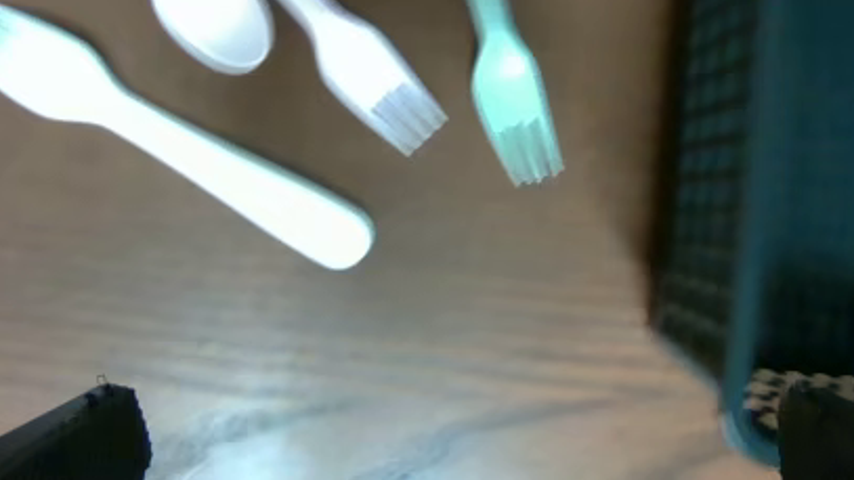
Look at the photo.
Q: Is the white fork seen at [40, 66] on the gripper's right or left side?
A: Left
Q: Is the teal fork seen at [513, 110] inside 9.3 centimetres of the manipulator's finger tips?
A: No
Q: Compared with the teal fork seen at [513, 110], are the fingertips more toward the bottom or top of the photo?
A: Bottom
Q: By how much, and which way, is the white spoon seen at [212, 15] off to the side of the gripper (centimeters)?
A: Left: 8.6 centimetres
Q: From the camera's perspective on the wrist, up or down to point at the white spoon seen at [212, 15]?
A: Up
